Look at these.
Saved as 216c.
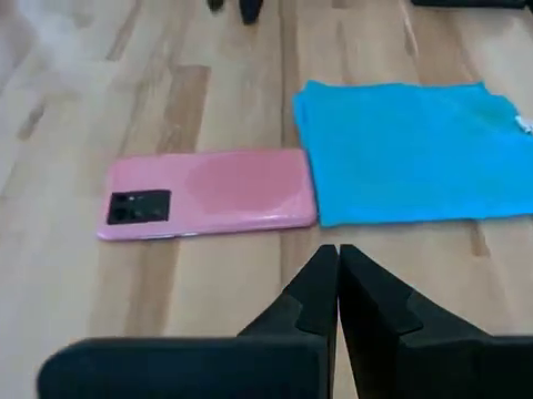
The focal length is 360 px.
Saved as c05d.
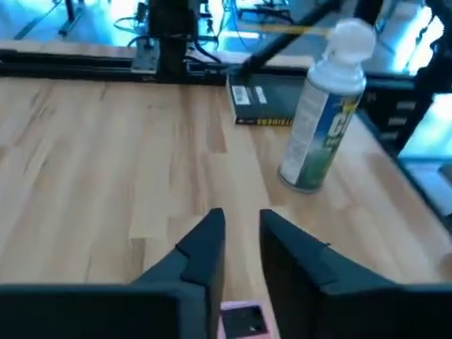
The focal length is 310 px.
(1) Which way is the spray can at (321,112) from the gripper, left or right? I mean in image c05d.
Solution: right
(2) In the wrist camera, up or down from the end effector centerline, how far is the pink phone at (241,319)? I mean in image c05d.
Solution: down 6.4 inches
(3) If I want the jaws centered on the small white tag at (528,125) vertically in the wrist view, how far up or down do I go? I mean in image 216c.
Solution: up 0.2 inches
